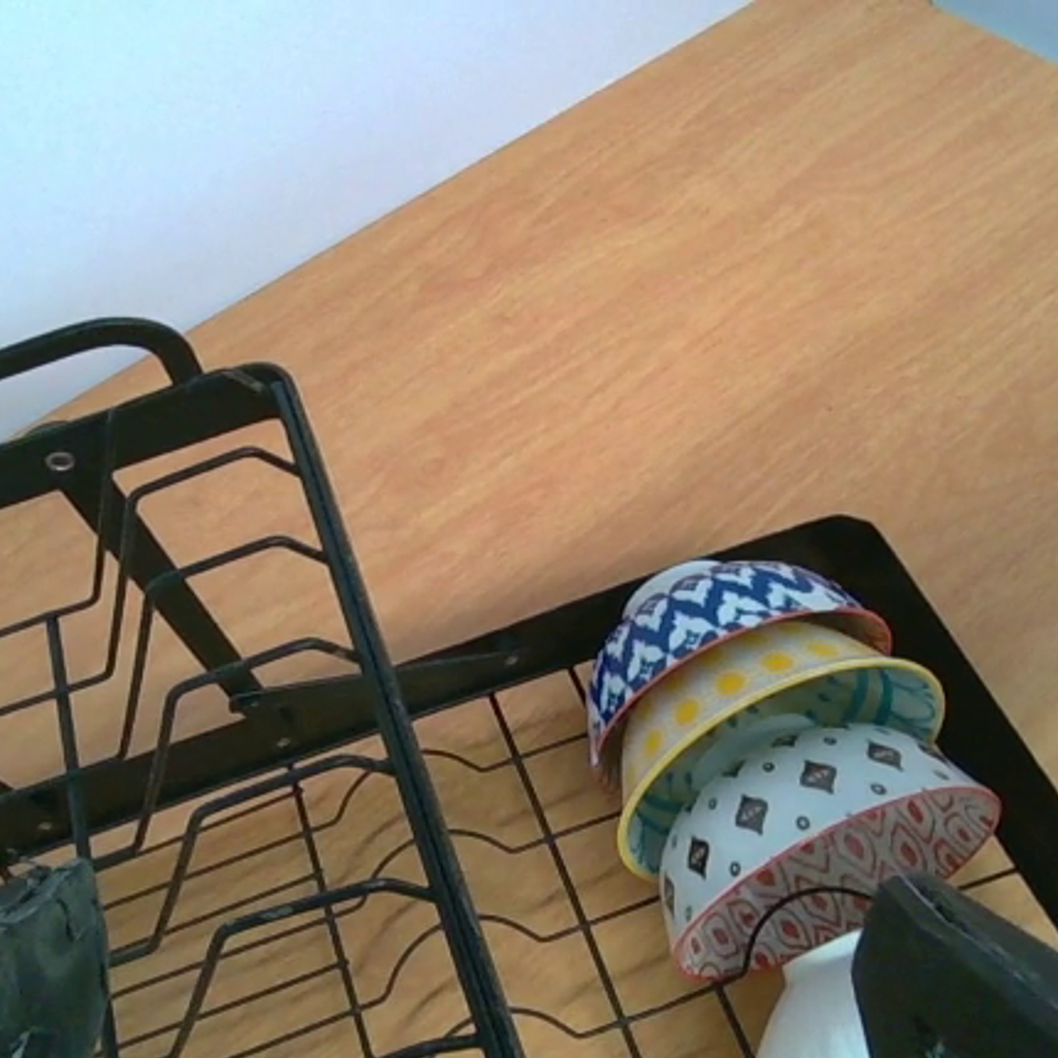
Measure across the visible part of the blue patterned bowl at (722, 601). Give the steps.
Real size ≈ 9.4 cm
Opposite edges: (588, 690), (845, 591)
Size in the image = √((845 − 588)² + (690 − 591)²) = 275 px
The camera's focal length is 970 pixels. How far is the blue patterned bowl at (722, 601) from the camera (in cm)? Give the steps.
Distance = focal length × real size ÷ size in the image = 970 × 9.4 ÷ 275 = 33.2 cm
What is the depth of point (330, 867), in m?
0.395
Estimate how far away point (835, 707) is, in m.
0.370
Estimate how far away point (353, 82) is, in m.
0.529
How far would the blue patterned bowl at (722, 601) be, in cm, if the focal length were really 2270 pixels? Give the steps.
Distance = focal length × real size ÷ size in the image = 2270 × 9.4 ÷ 275 = 77.6 cm
